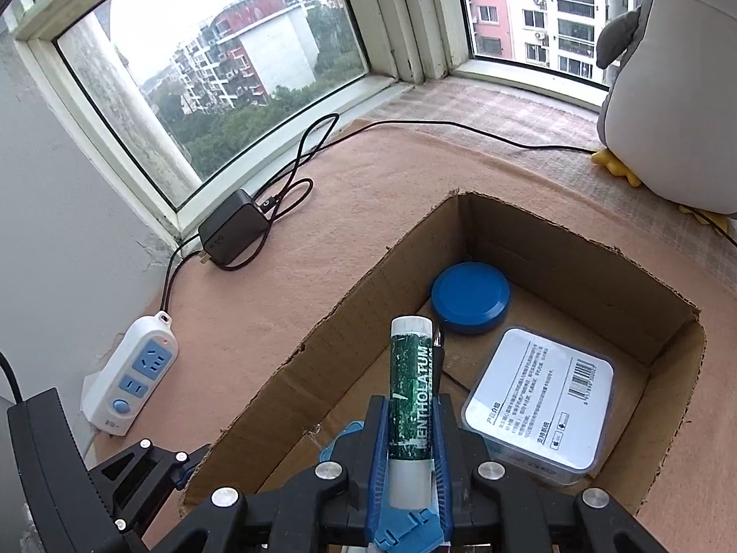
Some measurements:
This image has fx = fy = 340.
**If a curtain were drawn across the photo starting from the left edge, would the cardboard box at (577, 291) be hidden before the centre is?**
no

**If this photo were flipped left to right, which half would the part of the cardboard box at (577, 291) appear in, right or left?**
left

